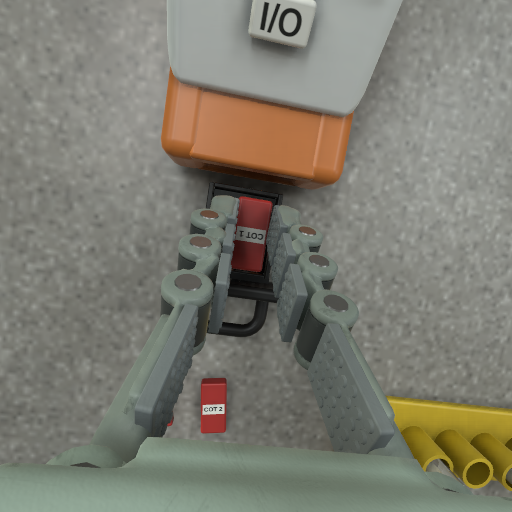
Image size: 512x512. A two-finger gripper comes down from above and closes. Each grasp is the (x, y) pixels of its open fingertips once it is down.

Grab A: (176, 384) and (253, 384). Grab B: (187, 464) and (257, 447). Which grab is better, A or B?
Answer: A

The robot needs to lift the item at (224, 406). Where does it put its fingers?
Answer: [[186, 403], [242, 402]]

